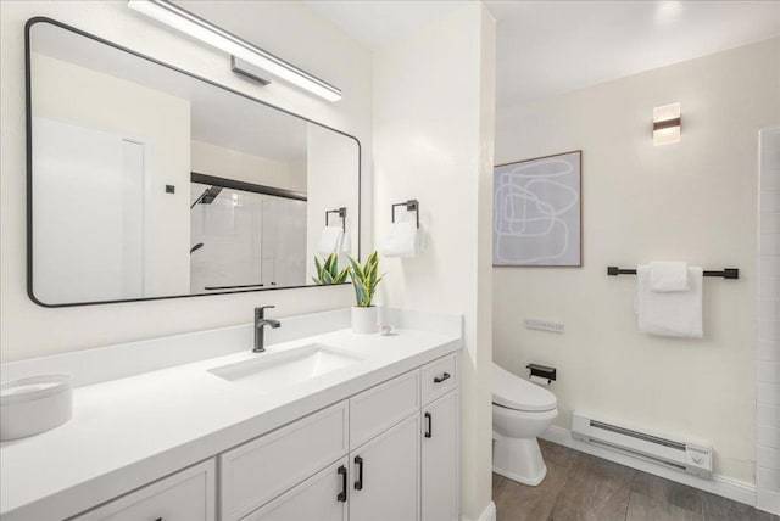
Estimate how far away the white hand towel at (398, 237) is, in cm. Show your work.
Edges: (381, 241), (418, 241)
True size ≈ 17.8 cm
Apparent size = 418 - 381 = 37 px
Focal length ≈ 350 px
Distance = focal length · true size / apparent size = 350 · 17.8 / 37 = 168.4 cm
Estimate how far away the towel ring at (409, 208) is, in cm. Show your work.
Edges: (415, 199), (416, 227)
True size ≈ 14.2 cm
Apparent size = √((416 - 415)² + (227 - 199)²) = 28 px
Distance = focal length · true size / apparent size = 350 · 14.2 / 28 = 177.5 cm
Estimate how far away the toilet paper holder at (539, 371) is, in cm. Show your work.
Edges: (525, 367), (556, 374)
True size ≈ 22.4 cm
Apparent size = √((556 - 525)² + (374 - 367)²) = 32 px
Distance = focal length · true size / apparent size = 350 · 22.4 / 32 = 245.0 cm
